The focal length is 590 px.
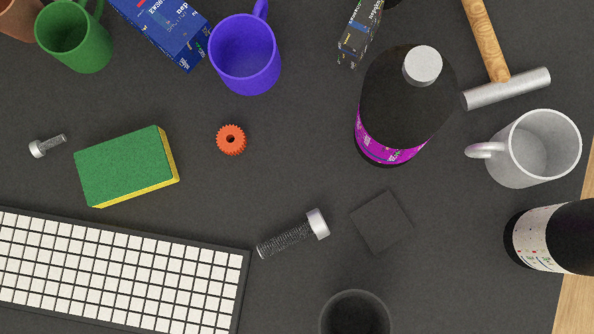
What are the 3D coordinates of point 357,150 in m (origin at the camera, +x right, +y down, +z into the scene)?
(0.080, -0.021, 0.778)

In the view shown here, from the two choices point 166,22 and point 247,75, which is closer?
point 166,22

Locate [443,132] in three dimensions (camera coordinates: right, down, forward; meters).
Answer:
(0.191, -0.046, 0.775)

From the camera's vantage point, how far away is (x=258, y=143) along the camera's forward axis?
78.8cm

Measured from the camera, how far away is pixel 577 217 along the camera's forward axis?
0.56 m

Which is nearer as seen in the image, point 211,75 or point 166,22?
point 166,22

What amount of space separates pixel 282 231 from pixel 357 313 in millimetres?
140

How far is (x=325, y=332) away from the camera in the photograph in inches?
26.92

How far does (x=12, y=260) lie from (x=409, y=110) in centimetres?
55.8

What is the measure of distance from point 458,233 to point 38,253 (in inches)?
21.34

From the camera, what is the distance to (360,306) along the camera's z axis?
29.46 inches

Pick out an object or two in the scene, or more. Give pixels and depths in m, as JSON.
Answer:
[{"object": "tile", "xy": [381, 222], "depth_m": 0.758}, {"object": "bolt", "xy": [42, 147], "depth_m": 0.787}, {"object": "mug", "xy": [246, 52], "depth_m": 0.801}]

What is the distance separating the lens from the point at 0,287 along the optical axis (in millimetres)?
767

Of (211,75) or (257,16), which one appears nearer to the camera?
(257,16)

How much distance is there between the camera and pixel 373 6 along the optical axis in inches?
28.10

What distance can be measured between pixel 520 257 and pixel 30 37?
69.5 cm

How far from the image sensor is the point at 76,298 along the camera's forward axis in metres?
0.76

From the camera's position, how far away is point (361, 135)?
2.201ft
